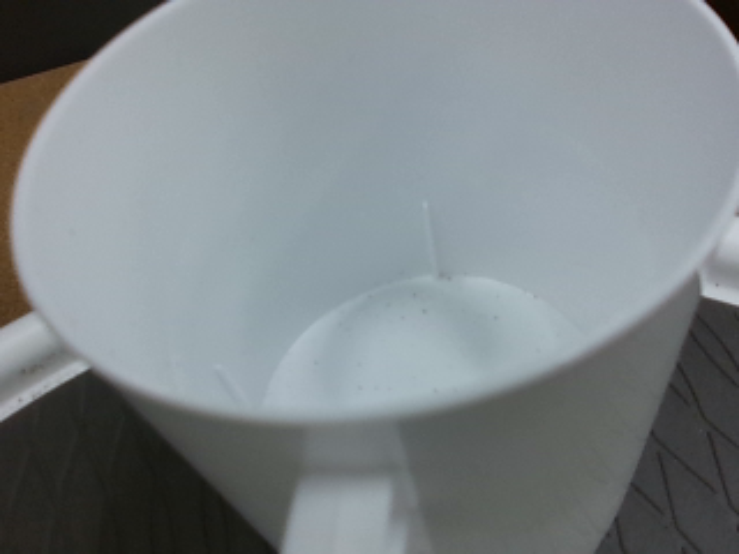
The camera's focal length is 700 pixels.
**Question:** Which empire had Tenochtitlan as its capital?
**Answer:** The Aztec Empire

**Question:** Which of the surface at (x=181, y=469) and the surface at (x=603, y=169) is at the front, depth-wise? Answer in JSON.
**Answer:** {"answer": "surface at (x=603, y=169)"}

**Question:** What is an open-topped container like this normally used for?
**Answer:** It is normally used for holding liquids or small items.

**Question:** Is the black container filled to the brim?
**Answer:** The container is white, and not full.

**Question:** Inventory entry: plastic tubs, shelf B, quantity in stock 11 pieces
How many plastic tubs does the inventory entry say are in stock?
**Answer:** The entry says 11 pieces are in stock.

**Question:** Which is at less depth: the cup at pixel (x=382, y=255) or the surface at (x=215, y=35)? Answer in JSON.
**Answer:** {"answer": "surface at (x=215, y=35)"}

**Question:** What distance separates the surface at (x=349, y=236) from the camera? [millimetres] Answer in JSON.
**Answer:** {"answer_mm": 121}

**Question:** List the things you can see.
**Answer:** White round container, white bar-like parts, dark lined surface, brown surface

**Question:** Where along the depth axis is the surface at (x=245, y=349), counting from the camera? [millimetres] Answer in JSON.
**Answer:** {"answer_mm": 115}

